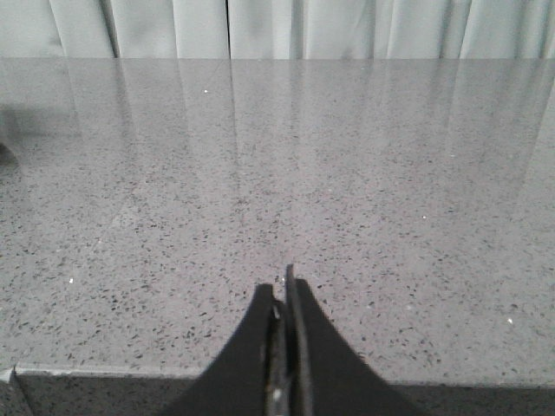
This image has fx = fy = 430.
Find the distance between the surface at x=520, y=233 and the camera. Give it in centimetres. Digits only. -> 27.3
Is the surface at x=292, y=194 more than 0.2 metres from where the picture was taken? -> yes
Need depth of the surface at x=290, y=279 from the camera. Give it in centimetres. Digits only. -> 21.8
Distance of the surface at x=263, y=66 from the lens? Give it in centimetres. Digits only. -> 69.2
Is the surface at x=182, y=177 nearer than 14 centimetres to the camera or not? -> no
